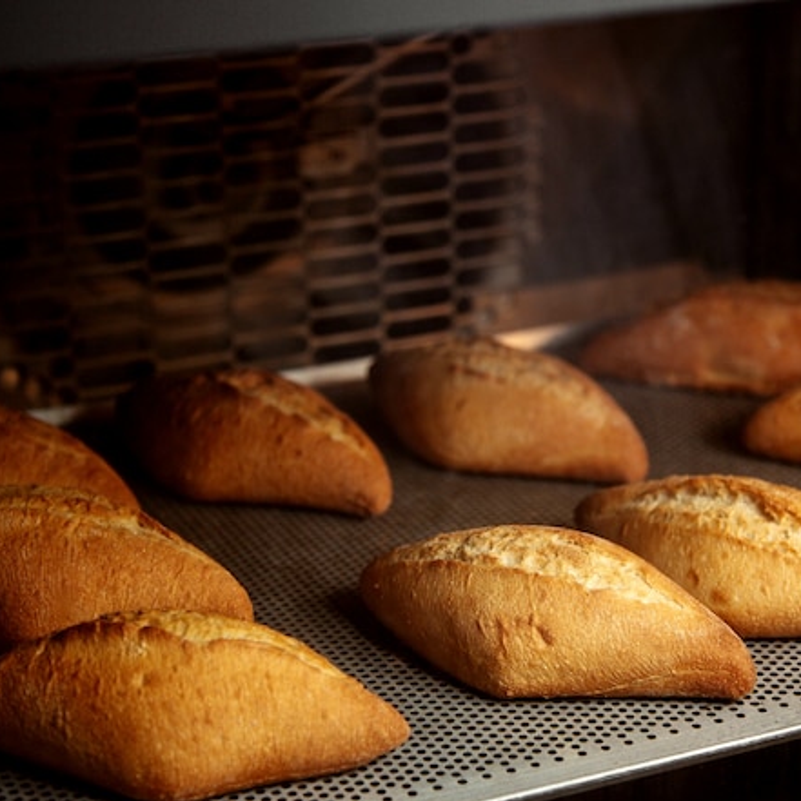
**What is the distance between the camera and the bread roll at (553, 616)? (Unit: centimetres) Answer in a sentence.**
From where the picture was taken, the bread roll at (553, 616) is about 95.1 cm away.

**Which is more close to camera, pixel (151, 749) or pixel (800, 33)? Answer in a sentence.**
Between pixel (151, 749) and pixel (800, 33), the one more in the foreground is pixel (151, 749).

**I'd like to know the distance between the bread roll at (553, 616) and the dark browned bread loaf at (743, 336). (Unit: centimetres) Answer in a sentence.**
Taking depth into account, the bread roll at (553, 616) and the dark browned bread loaf at (743, 336) are 28.9 cm apart.

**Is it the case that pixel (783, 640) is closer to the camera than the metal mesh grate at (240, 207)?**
yes

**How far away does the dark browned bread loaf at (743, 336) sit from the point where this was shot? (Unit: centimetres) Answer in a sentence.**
The dark browned bread loaf at (743, 336) lies at roughly 119.7 cm from the camera.

